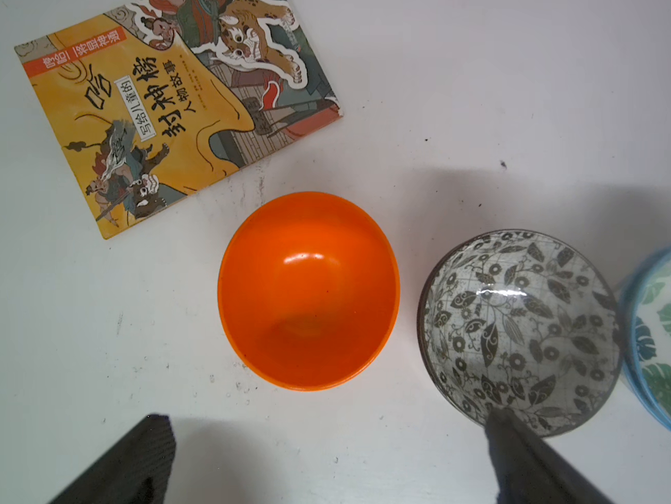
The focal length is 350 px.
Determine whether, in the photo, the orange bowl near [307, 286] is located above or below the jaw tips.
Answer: above
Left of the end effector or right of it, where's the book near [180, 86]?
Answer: left
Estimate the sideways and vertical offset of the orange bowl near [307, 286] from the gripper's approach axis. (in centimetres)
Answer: left 1.8, down 6.6
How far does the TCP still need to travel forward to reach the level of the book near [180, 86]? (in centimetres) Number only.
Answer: 26.7
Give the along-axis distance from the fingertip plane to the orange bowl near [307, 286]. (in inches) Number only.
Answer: 6.1
